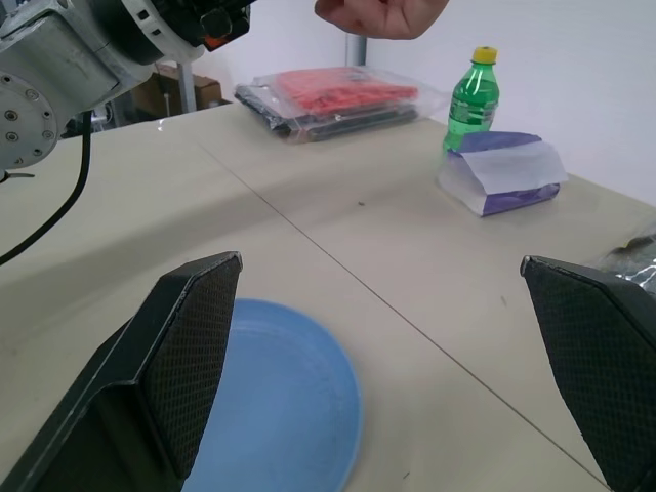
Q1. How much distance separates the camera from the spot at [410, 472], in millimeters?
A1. About 264 millimetres

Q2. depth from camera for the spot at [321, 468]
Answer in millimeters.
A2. About 255 millimetres

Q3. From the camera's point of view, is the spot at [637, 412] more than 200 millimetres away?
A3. Nope

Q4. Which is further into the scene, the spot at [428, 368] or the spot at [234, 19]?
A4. The spot at [428, 368]

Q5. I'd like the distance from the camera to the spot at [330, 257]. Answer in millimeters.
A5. About 448 millimetres

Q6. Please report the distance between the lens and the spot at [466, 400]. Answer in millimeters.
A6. About 309 millimetres

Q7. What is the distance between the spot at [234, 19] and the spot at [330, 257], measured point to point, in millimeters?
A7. About 266 millimetres

